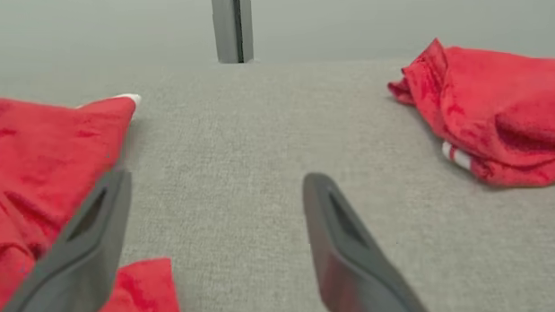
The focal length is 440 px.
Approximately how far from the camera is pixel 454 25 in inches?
28.09

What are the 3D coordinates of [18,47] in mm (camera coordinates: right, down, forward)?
(-487, -205, 768)

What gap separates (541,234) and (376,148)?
10.5 centimetres

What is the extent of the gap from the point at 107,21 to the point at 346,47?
411mm

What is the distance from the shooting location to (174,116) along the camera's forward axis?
1.138 ft

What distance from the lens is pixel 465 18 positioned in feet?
2.32

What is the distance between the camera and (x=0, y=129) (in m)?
0.25

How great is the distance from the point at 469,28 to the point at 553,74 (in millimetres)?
426

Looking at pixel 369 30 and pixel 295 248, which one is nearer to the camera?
pixel 295 248

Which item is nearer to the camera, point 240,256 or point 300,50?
point 240,256

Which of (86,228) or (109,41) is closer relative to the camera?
(86,228)

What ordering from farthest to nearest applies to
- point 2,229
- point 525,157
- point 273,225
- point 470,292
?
point 525,157 > point 273,225 > point 470,292 > point 2,229

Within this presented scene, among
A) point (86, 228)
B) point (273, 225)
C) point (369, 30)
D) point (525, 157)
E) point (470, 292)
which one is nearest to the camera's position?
point (86, 228)

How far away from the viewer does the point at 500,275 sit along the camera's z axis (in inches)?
8.65

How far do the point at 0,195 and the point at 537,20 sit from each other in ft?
2.48

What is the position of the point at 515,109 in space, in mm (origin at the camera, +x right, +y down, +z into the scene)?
(135, -27, 269)

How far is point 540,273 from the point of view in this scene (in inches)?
8.72

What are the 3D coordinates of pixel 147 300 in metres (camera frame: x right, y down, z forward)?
(-0.057, 0.063, 0.186)

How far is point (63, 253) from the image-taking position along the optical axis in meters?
0.07

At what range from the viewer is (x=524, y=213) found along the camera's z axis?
25.3 centimetres

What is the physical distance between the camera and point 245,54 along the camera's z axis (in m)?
0.76

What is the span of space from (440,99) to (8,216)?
26.6 centimetres

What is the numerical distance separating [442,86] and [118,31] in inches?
23.64
